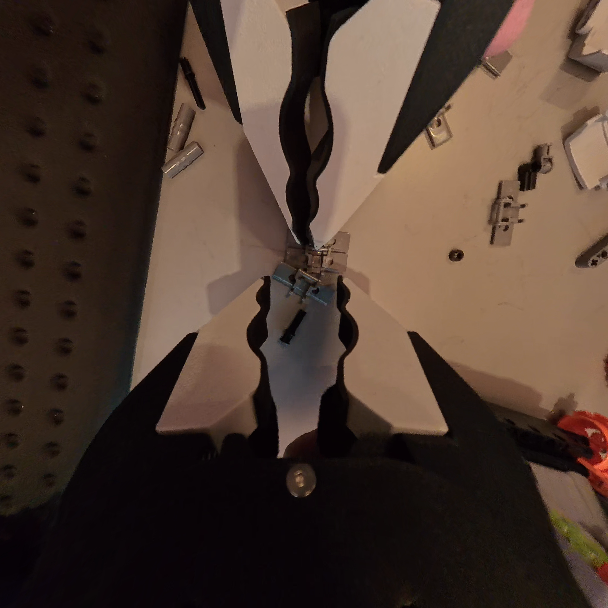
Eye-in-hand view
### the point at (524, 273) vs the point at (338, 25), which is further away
The point at (524, 273)

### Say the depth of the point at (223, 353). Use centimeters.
About 8.3 centimeters

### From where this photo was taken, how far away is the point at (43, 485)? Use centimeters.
About 15.4 centimeters

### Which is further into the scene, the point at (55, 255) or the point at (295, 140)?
The point at (55, 255)

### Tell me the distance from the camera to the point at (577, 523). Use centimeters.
About 11.6 centimeters

